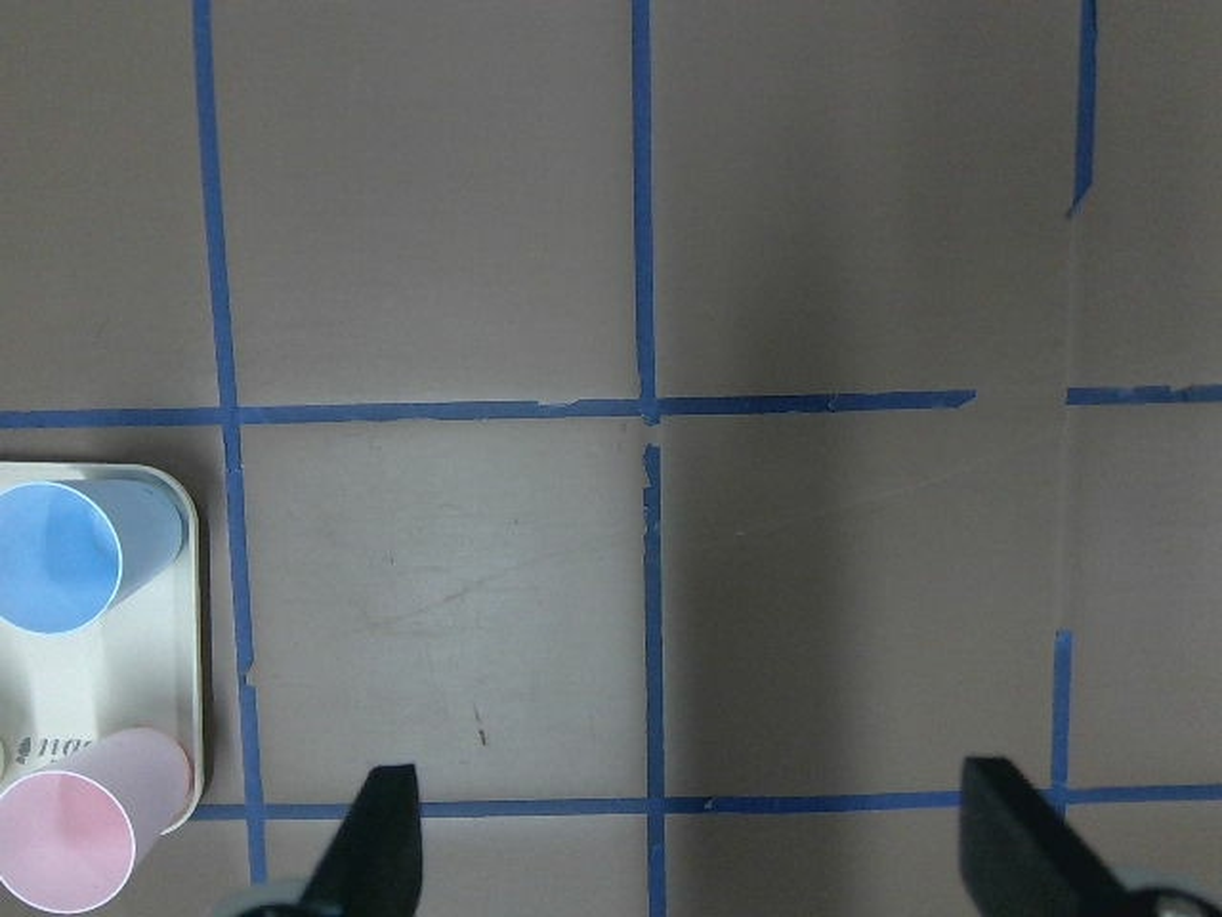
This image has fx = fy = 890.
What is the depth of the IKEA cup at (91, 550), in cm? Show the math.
Physical size ≈ 7.4 cm
Edges: (91, 480), (91, 619)
Apparent size = 619 - 480 = 139 px
Depth = focal length * physical size / apparent size = 890 * 7.4 / 139 = 47.4 cm
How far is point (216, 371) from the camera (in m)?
0.504
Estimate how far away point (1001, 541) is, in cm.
51.3
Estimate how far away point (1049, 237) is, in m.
0.494
